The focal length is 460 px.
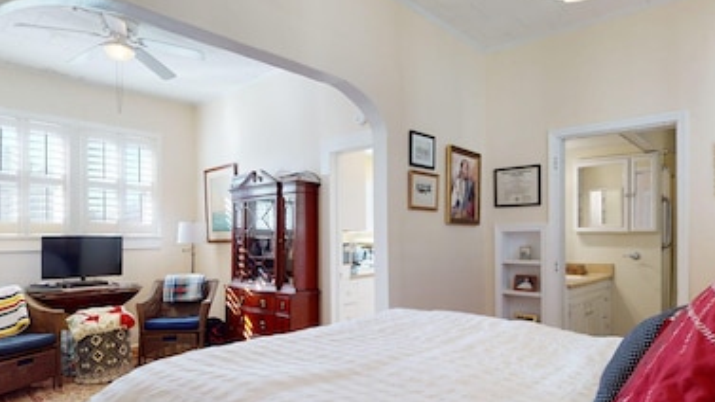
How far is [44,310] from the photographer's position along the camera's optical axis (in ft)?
12.5

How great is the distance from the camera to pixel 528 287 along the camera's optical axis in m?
3.87

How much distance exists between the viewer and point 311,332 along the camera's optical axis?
190 centimetres

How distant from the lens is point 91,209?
506 centimetres

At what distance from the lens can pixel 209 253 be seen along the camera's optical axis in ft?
18.3

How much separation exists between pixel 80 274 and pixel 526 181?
4.35 m

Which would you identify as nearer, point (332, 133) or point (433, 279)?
point (433, 279)

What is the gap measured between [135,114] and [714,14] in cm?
546

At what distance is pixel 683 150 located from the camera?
3.16m

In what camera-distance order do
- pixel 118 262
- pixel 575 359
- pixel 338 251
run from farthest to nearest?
pixel 118 262, pixel 338 251, pixel 575 359

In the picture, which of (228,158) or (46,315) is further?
(228,158)

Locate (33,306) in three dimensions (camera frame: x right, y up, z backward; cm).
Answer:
(-273, -90, -386)

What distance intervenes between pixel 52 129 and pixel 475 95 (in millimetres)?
4249

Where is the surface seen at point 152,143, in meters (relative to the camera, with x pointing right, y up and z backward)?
(-2.43, 0.66, -5.58)

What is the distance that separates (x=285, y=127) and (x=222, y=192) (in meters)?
1.30

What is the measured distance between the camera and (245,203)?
4654 mm

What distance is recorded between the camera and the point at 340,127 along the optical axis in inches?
166

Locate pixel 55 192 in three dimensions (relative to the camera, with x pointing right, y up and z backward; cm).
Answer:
(-312, 7, -483)

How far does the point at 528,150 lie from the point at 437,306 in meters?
1.54

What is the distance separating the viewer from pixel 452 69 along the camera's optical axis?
3.83 metres

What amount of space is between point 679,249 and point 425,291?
1.78m

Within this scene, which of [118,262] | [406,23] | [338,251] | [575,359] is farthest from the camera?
[118,262]
